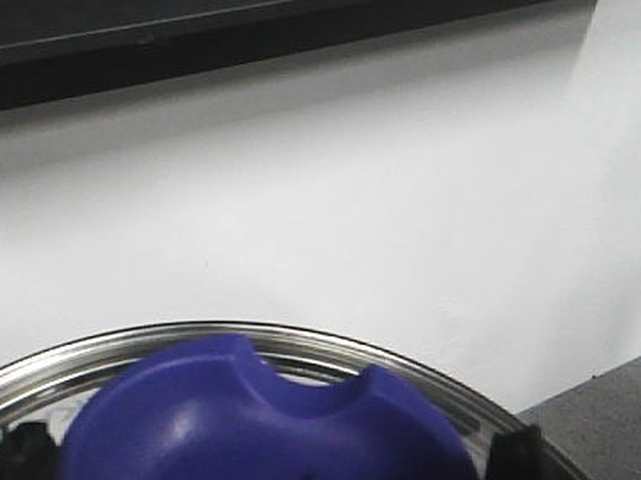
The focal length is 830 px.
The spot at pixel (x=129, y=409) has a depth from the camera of 0.126 m.
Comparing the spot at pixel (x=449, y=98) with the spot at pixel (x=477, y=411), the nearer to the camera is the spot at pixel (x=477, y=411).
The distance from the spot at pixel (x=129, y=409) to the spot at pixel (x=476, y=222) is 0.413 m.
